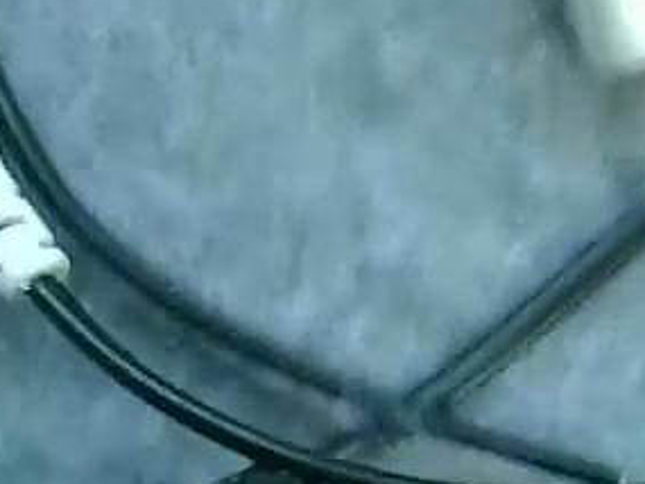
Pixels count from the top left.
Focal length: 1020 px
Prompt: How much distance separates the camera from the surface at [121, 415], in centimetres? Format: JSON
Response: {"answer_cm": 13.3}

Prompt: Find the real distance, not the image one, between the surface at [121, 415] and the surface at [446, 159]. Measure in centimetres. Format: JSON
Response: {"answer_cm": 5.5}

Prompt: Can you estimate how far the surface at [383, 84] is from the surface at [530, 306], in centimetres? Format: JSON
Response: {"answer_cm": 3.5}

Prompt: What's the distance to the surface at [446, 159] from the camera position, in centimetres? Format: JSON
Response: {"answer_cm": 13.7}

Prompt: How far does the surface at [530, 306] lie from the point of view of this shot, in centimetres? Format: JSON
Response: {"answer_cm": 13.4}

